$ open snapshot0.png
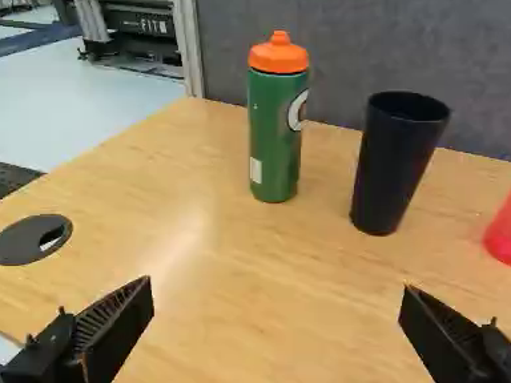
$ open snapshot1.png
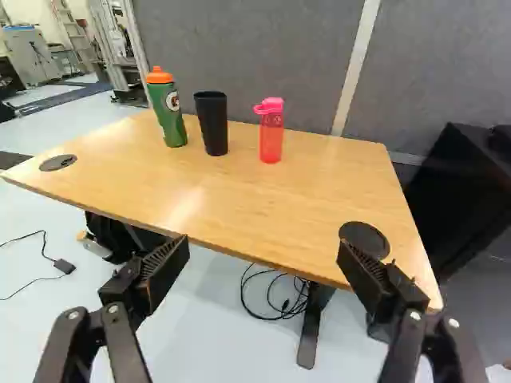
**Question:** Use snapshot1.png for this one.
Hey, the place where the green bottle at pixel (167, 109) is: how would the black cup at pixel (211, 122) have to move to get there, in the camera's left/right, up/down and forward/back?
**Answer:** Left by 13.9 cm, up by 5.3 cm and forward by 3.1 cm

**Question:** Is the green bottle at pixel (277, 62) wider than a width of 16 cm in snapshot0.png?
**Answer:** No

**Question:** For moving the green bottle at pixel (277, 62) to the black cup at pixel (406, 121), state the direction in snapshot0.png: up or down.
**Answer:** Down

